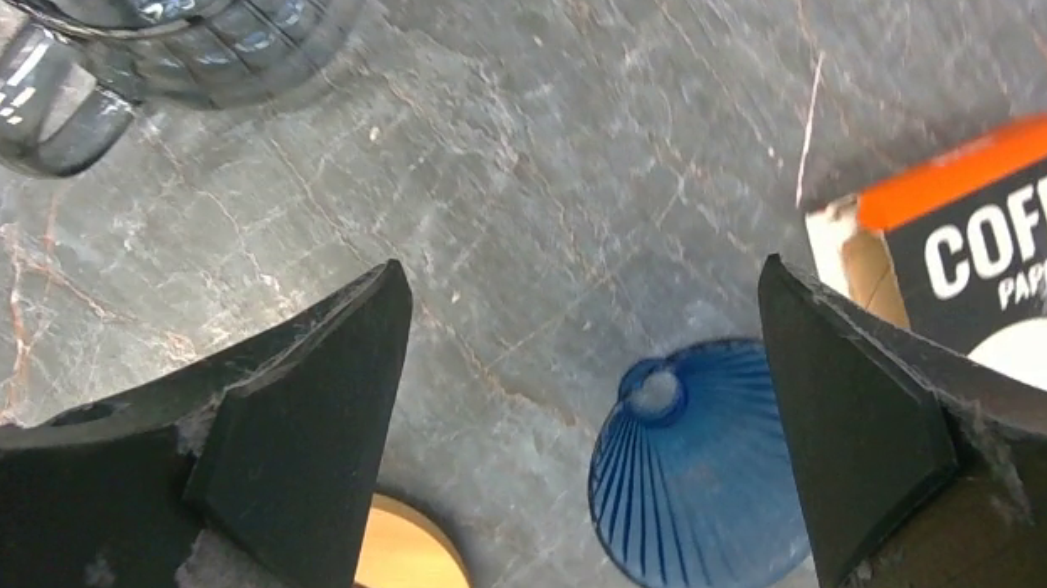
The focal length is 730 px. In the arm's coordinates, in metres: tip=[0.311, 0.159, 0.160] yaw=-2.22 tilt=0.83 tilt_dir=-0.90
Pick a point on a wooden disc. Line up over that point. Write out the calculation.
Wooden disc: at (409, 563)
Spot straight below the gripper: (490, 204)
Gap right in the picture ≈ -0.036 m
Gap up in the picture ≈ -0.136 m
Picture right, in the arm's axes = (cos(yaw), sin(yaw)) = (cos(-2.22), sin(-2.22)) = (-0.605, -0.797)
Picture up, in the arm's axes = (-sin(yaw), cos(yaw)) = (0.797, -0.605)
Move = gap right · picture right + gap up · picture up = -0.036 · (-0.605, -0.797) + (-0.136) · (0.797, -0.605) = (-0.087, 0.111) m
New position = tip + move = (0.311, 0.159) + (-0.087, 0.111) = (0.224, 0.270) m
Length of the move = √((-0.087)² + 0.111²) = 0.141 m
Lined up to begin with (within 0.02 m)? 0.141 ≥ 0.02, so no
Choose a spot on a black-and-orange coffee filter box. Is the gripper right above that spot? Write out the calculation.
Black-and-orange coffee filter box: at (994, 251)
Spot straight below the gripper: (490, 204)
Gap right in the picture ≈ 0.194 m
Gap up in the picture ≈ -0.019 m
Picture right, in the arm's axes = (cos(yaw), sin(yaw)) = (cos(-2.22), sin(-2.22)) = (-0.605, -0.797)
Picture up, in the arm's axes = (-sin(yaw), cos(yaw)) = (0.797, -0.605)
Move = gap right · picture right + gap up · picture up = 0.194 · (-0.605, -0.797) + (-0.019) · (0.797, -0.605) = (-0.133, -0.143) m
New position = tip + move = (0.311, 0.159) + (-0.133, -0.143) = (0.178, 0.016) m
Length of the move = √((-0.133)² + (-0.143)²) = 0.195 m
Lined up (within 0.02 m)? 0.195 ≥ 0.02, so no
